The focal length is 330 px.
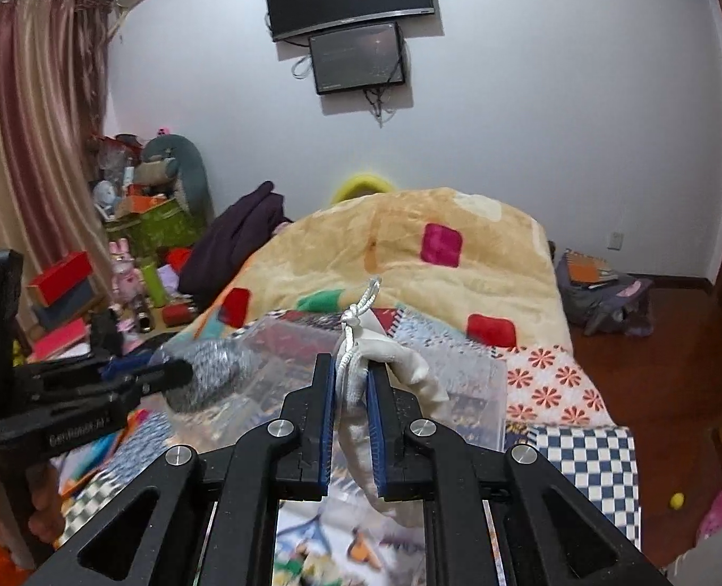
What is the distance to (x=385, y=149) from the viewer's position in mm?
1370

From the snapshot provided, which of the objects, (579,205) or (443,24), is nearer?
(443,24)

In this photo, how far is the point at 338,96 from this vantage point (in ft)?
4.191

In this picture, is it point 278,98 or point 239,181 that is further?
point 239,181

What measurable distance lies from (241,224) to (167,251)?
55.1cm

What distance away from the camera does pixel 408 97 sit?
121.6 cm

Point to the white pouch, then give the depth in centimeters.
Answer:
(355, 384), 11.0 centimeters

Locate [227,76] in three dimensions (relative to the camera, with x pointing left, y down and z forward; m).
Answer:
(0.665, -1.100, 1.303)

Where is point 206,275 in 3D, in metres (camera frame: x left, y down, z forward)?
(0.416, -0.046, 0.821)

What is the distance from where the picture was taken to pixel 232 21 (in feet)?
3.692

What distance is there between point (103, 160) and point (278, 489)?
227.9 cm

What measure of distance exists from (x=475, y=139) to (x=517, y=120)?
0.217 metres

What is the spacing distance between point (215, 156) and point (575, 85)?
1828mm

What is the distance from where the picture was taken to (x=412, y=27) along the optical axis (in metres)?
1.030

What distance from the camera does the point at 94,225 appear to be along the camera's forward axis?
1.354 meters

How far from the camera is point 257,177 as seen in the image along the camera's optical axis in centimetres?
158.4

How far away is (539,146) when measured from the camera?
1176 mm

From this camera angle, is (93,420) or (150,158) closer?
(93,420)
